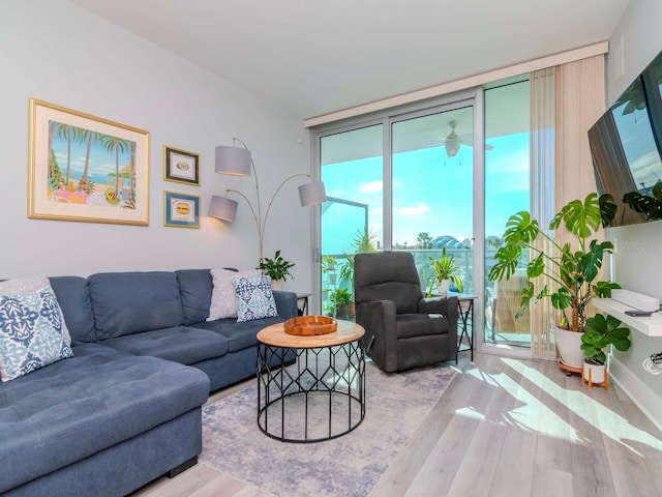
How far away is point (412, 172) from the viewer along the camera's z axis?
423cm

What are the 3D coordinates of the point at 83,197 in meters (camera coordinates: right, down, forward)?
(-1.79, -0.37, 2.63)

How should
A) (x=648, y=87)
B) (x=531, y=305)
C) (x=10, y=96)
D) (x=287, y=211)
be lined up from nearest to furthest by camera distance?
(x=648, y=87) < (x=10, y=96) < (x=531, y=305) < (x=287, y=211)

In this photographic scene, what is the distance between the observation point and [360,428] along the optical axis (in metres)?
2.11

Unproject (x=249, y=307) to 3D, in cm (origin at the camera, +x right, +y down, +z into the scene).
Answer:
(-68, 49, 306)

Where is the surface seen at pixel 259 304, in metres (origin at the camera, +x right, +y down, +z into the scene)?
(-0.61, 0.48, 3.11)

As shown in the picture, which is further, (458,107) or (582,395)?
(458,107)

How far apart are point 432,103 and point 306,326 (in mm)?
3064

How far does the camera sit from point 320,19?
9.00ft

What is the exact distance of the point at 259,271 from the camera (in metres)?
3.40

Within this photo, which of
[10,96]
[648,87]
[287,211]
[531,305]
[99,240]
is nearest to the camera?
[648,87]

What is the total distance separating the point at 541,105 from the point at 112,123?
3.71 metres

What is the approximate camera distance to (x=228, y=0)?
253 cm

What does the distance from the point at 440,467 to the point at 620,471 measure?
82 centimetres

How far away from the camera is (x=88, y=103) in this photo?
8.73 feet

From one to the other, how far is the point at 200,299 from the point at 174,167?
1199 millimetres

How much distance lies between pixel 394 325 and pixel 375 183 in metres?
2.09

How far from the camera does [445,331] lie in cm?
314

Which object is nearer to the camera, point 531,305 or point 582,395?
point 582,395

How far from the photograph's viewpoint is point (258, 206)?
162 inches

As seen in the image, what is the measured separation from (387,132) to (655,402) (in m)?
3.41

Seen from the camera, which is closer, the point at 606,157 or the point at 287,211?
the point at 606,157

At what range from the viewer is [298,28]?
9.39 ft
